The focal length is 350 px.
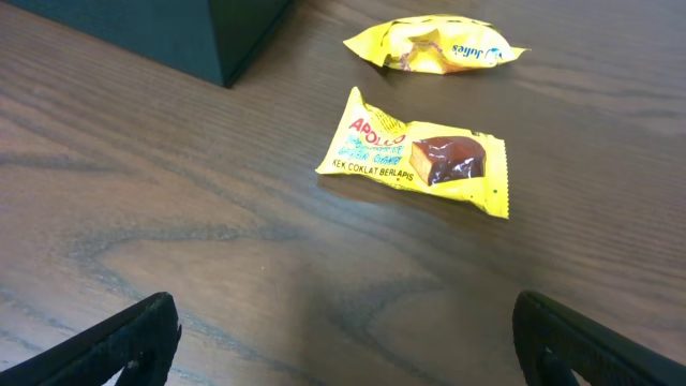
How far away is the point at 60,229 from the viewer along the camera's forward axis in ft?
0.567

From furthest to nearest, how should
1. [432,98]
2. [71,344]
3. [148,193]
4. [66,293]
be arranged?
1. [432,98]
2. [148,193]
3. [66,293]
4. [71,344]

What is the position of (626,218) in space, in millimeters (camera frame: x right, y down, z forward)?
(188, 17, 225)

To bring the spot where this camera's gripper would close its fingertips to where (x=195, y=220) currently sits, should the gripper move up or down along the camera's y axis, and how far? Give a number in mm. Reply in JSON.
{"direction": "up", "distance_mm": 20}

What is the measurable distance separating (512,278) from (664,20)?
0.347m

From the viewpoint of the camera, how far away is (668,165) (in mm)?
252

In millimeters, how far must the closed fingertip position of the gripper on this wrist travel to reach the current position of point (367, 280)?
90

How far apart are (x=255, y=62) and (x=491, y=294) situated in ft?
0.692

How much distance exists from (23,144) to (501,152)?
27.4 cm

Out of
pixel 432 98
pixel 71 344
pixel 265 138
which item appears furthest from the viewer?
pixel 432 98

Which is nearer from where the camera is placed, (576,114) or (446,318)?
(446,318)

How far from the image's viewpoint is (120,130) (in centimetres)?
20.4

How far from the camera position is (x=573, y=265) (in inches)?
8.03

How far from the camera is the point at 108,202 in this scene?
0.600 ft

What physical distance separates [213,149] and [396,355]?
0.151m

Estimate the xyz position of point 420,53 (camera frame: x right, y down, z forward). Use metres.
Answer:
(0.056, -0.097, 0.242)

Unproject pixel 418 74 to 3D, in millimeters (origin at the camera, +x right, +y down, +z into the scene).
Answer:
(59, -88, 261)

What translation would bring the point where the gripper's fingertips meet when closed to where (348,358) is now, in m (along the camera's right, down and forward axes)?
(0.004, 0.044, 0.069)

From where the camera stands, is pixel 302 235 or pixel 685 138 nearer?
pixel 302 235

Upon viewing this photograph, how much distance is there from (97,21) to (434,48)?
0.220 m

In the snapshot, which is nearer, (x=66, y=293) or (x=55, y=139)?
(x=66, y=293)

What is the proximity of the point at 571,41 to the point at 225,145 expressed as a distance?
31.3cm

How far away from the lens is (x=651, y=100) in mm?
285

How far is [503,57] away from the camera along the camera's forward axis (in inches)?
9.55

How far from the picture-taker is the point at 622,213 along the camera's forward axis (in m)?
0.226

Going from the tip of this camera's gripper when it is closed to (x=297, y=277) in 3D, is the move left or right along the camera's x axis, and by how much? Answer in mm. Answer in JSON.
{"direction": "left", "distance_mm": 22}

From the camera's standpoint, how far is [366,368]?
0.163 meters
